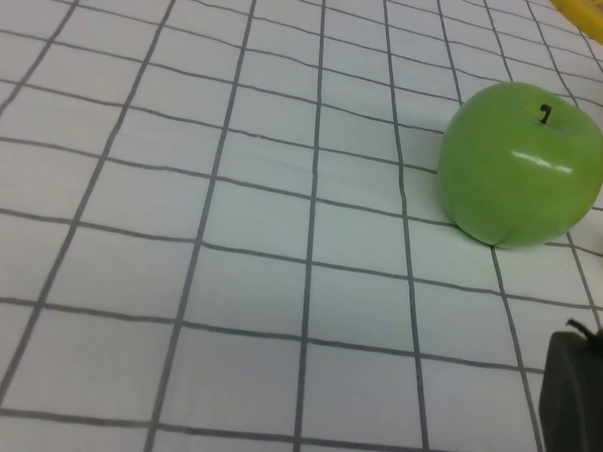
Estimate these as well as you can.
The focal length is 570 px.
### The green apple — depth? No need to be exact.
Around 25 cm.

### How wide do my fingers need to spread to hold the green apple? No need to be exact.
Around 7 cm.

